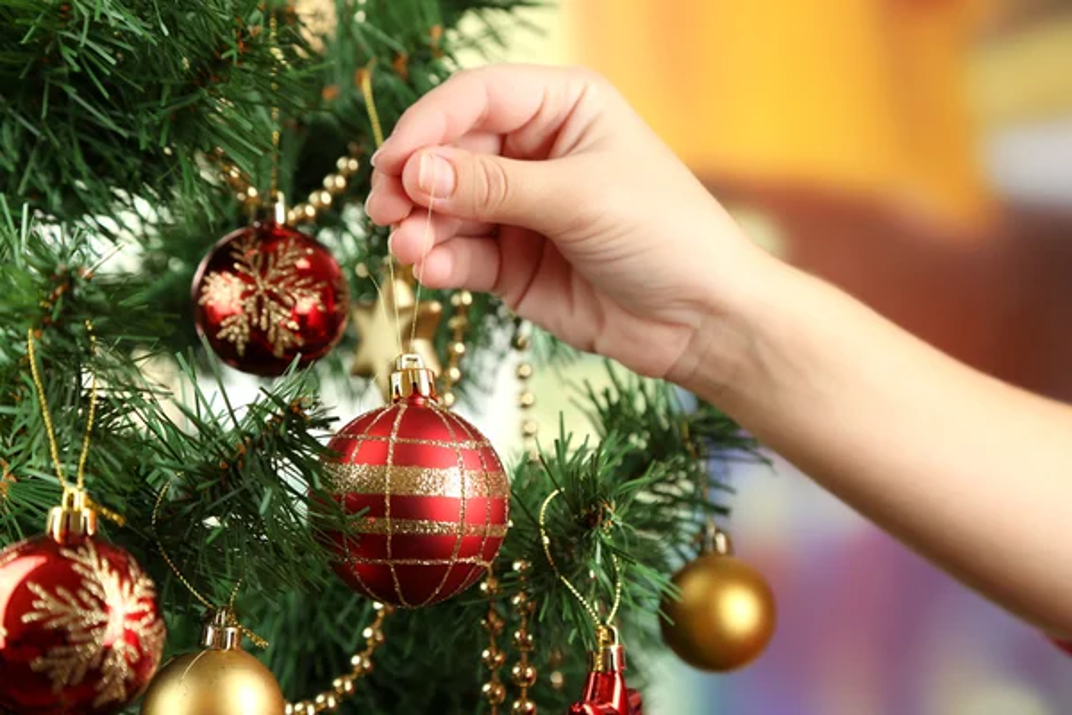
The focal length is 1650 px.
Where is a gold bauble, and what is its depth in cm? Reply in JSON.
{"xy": [719, 614], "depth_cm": 62.5}
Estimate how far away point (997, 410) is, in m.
0.651
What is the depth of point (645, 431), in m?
0.657
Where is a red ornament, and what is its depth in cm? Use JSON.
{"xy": [417, 497], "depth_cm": 50.4}
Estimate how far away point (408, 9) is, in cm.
66.7
